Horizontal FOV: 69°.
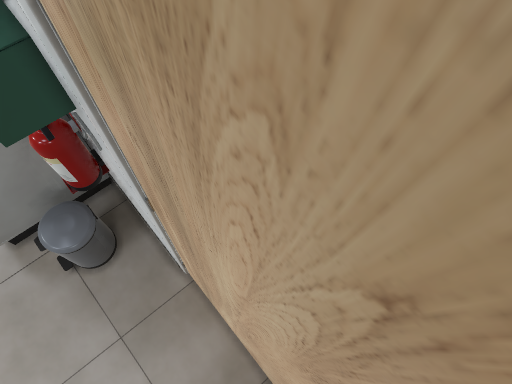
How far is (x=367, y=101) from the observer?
0.089 metres

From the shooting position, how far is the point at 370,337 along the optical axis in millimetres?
193

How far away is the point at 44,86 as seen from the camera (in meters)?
0.705

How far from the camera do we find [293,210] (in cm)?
17.2

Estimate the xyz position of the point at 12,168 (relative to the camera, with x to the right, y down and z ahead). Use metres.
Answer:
(-1.016, -0.098, 1.539)

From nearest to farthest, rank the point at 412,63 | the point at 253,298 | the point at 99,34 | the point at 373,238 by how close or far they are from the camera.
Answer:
the point at 412,63
the point at 373,238
the point at 99,34
the point at 253,298

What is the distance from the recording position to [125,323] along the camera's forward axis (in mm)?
1861

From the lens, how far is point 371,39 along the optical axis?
7.7 centimetres

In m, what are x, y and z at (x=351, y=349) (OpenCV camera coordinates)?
(0.062, 0.101, 0.238)

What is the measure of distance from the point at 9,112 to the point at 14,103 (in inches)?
0.87

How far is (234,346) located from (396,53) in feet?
6.423

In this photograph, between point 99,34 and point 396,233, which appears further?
point 99,34

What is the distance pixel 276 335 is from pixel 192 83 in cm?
42.4

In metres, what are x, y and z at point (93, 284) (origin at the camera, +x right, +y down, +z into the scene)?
(-0.848, 0.483, 1.924)

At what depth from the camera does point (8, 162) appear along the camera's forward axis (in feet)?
4.924

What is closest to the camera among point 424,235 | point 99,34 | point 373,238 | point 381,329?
point 424,235

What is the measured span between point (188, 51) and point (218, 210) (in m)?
0.173

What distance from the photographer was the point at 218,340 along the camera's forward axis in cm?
185.9

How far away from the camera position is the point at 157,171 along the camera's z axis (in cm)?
48.3

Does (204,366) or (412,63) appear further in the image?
(204,366)

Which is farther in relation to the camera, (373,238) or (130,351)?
(130,351)

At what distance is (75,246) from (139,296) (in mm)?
459

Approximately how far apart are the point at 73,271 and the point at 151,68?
2005mm
